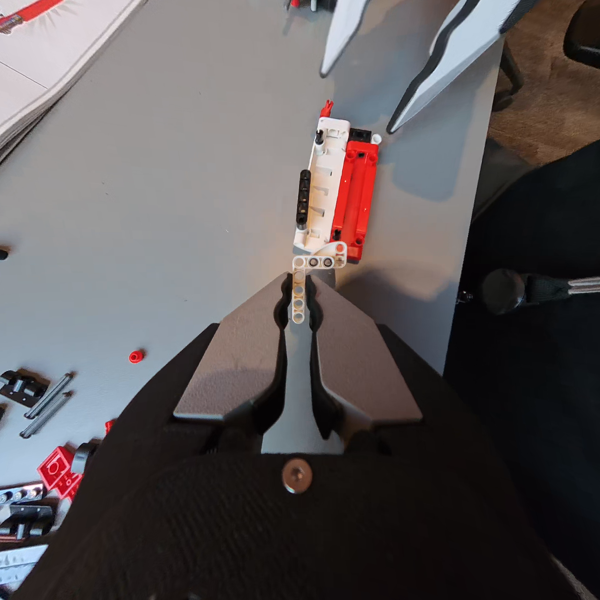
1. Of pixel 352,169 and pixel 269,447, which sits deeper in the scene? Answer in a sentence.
Of pixel 352,169 and pixel 269,447, the more remote from the camera is pixel 352,169.
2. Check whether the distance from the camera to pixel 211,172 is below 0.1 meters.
no
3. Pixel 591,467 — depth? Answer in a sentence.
Pixel 591,467 lies at roughly 0.128 meters from the camera.
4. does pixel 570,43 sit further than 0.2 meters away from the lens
yes
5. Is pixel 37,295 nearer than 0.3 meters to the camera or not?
yes
